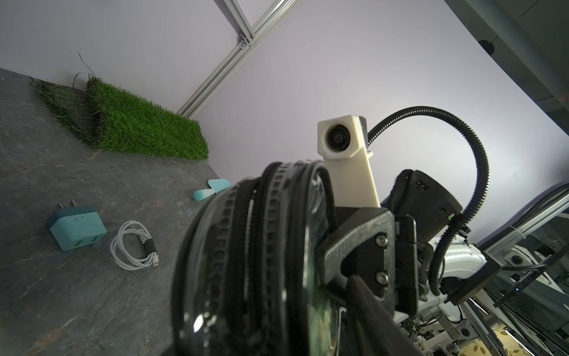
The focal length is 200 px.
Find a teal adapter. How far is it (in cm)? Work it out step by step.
Pixel: (76, 226)
Endpoints: (66, 208), (85, 245)
Apparent size = √((85 − 66)² + (245 − 208)²) = 42 px
True size ≈ 5.1 cm
Depth = focal length × true size / apparent size = 200 × 5.1 / 42 = 24.3 cm
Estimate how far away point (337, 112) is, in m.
0.711
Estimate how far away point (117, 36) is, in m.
0.442
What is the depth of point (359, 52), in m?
0.691
